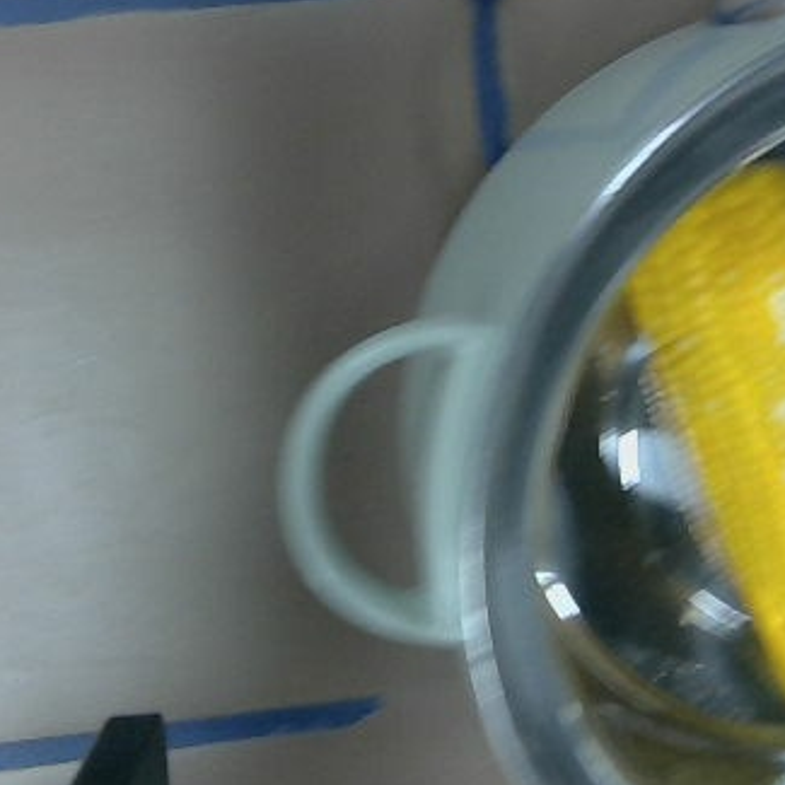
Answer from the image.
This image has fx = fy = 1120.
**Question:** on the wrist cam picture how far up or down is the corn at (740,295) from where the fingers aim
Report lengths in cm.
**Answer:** Up: 5.5 centimetres.

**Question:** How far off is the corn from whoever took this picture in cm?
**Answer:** 26.4 centimetres.

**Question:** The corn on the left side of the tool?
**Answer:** No.

